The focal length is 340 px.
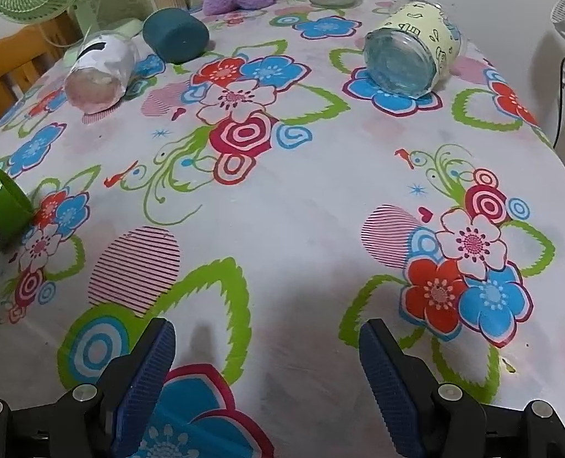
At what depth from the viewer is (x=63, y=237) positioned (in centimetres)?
19.9

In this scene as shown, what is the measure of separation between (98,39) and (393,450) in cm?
41.2

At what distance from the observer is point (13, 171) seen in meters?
0.277

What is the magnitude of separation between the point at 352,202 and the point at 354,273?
4.4cm

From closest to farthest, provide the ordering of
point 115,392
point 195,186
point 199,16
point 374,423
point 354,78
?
point 115,392, point 374,423, point 195,186, point 354,78, point 199,16

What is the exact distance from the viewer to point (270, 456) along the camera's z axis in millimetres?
109

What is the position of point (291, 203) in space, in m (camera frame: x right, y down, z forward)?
(0.005, -0.014, 0.187)

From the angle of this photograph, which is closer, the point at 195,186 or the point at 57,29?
the point at 195,186

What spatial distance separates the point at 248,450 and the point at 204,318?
0.210 ft

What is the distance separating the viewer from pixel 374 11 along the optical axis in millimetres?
398

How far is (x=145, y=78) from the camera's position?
1.111 feet

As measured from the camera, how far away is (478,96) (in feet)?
0.780

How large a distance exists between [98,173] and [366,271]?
21.1 cm

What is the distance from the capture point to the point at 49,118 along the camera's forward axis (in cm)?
33.9

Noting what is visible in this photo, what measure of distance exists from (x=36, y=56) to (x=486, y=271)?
0.920m

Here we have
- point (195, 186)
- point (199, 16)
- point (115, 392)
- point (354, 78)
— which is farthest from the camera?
point (199, 16)

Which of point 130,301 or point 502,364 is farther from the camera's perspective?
point 130,301

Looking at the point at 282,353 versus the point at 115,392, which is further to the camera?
the point at 282,353

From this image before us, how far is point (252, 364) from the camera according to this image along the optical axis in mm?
134

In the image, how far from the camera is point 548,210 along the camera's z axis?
15.9 centimetres

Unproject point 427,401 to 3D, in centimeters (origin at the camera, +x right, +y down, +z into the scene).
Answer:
(3.7, 4.3, 7.1)

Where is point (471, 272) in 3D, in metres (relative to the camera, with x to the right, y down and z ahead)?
(0.092, 0.020, 0.145)

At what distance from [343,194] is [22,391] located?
0.216 meters
